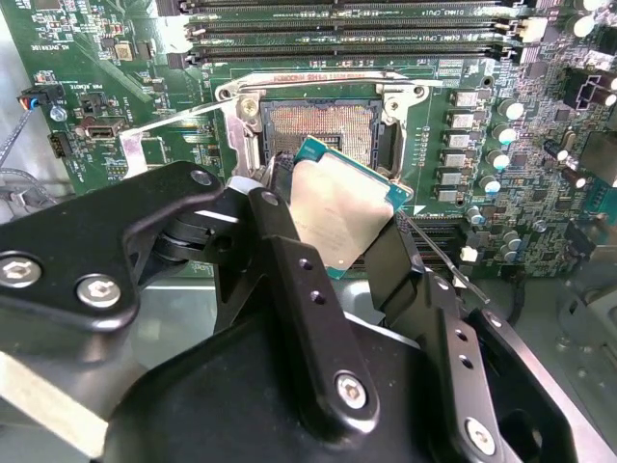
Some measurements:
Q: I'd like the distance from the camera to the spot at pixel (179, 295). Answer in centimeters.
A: 24.5
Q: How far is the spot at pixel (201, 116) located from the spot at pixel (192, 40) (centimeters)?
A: 3.6
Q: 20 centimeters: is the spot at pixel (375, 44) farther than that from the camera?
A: no
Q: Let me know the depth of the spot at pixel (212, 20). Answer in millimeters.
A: 165
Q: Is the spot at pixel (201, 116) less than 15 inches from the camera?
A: yes
